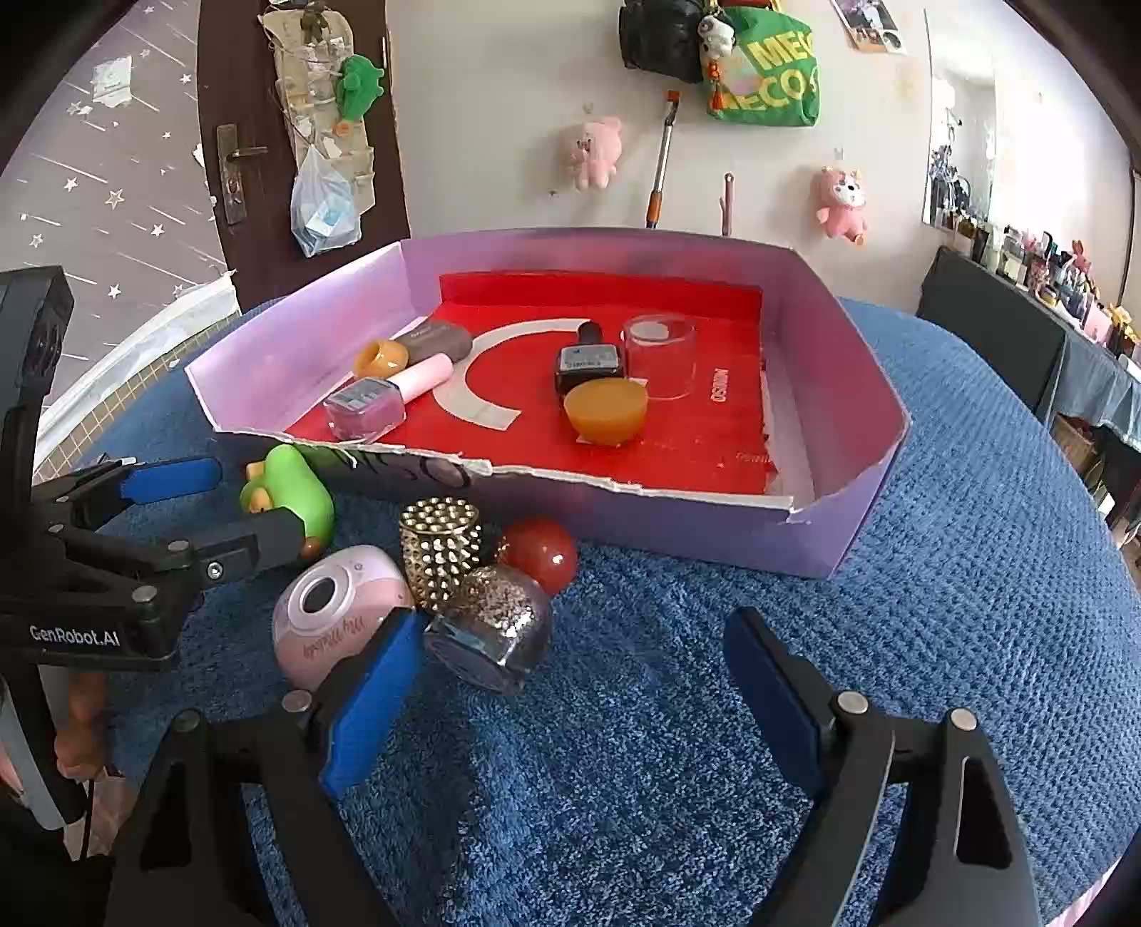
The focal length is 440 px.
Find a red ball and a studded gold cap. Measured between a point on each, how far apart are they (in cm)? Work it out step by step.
Red ball: at (543, 553), depth ~ 12.9 cm
Studded gold cap: at (441, 550), depth ~ 12.5 cm
Offset in the image plane ~ 3.0 cm
Depth offset = 12.9 - 12.5 = 0.4 cm
Straight-line distance = sqrt(offset in the image plane**2 + depth offset**2) = sqrt(3.0**2 + 0.4**2) = 3.0 cm
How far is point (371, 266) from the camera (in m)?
0.286
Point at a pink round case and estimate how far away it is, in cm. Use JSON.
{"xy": [336, 621], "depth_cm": 10.7}
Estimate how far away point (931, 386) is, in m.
0.239
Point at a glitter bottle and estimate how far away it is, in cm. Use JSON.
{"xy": [500, 628], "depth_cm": 10.7}
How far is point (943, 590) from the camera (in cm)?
12.5
